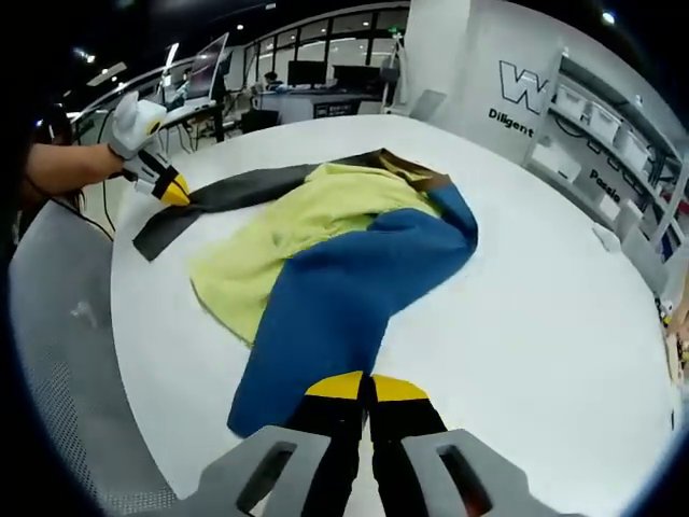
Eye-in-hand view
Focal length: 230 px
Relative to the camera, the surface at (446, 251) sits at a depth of 23 cm.
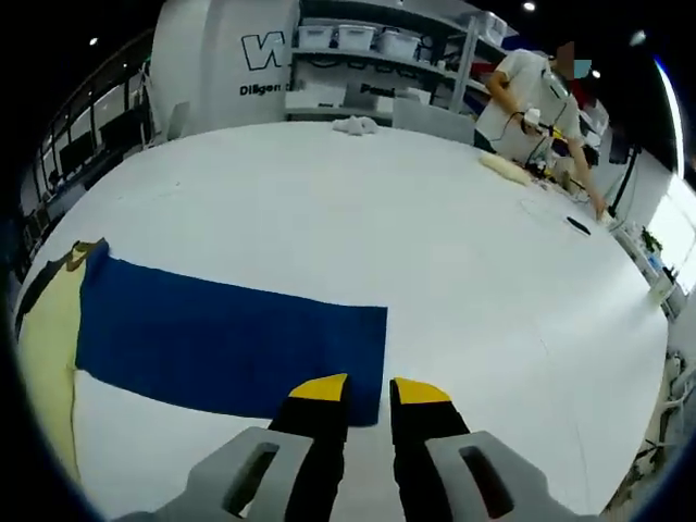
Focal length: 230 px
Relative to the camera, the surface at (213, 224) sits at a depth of 23 cm.
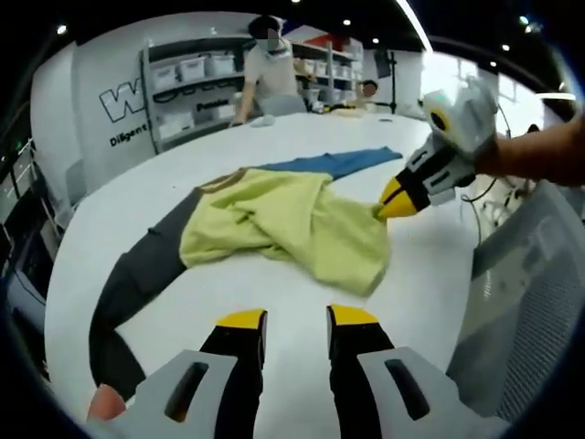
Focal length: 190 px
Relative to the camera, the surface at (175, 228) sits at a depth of 28 cm.
